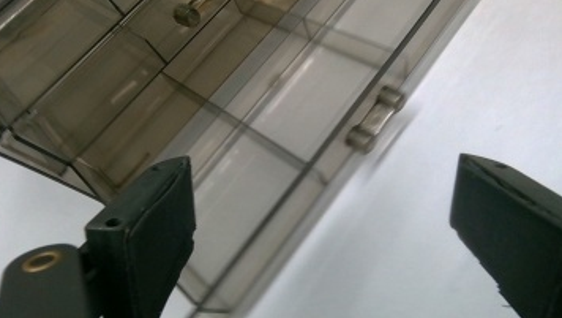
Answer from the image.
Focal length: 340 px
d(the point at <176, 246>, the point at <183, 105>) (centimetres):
14
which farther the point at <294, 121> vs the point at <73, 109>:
point at <294, 121>
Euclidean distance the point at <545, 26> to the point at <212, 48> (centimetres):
18
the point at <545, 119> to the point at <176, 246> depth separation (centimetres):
6
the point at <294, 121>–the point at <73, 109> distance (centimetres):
11
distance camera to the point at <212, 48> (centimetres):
20
